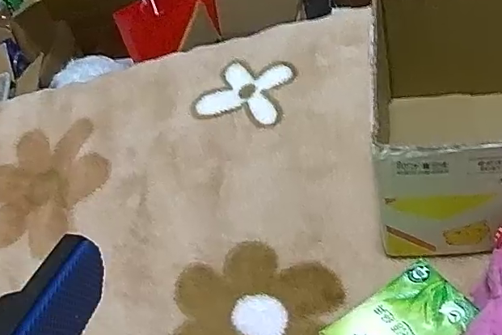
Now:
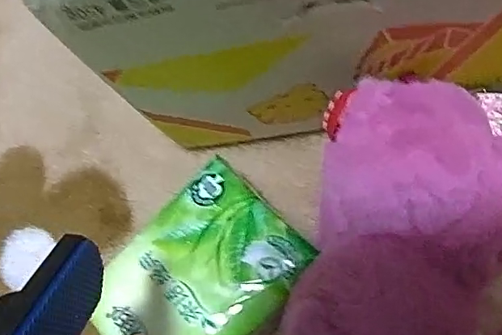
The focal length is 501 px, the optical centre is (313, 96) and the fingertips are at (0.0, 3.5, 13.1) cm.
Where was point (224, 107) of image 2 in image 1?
[433, 229]
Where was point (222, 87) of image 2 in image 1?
[440, 216]
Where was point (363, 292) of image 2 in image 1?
out of view
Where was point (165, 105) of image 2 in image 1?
[403, 224]
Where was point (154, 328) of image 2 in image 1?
out of view
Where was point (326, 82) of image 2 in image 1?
[493, 220]
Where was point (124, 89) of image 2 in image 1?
[389, 210]
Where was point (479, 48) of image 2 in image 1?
out of view
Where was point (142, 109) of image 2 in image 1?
[388, 225]
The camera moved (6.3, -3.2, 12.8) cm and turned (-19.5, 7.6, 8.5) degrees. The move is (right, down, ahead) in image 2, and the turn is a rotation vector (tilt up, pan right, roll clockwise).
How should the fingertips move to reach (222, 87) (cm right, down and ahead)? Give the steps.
In image 1: (440, 216)
Lens distortion: too large to triangulate
Estimated depth ≈ 14.5 cm
Right of the camera = (x - centre x) * depth / focal length = (222 - 313) * 14.5 / 501 = -2.6 cm
Down from the camera = (y - centre y) * depth / focal length = (87 - 96) * 14.5 / 501 = -0.3 cm
Offset = (right, down, depth) - fingertips = (-2.6, -0.3, 14.5) - (0.0, 3.5, 13.1) = (-2.6, -3.8, 1.4) cm
Between the fingers? no
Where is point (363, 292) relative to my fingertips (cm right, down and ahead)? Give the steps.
In image 1: out of view, so can't triangulate
Estimated depth ≈ 11.7 cm
Right of the camera ≈ 1.2 cm
Down from the camera ≈ 4.9 cm
Offset = (right, down, depth) - fingertips = (1.2, 4.9, 11.7) - (0.0, 3.5, 13.1) = (1.2, 1.4, -1.4) cm
Between the fingers? yes
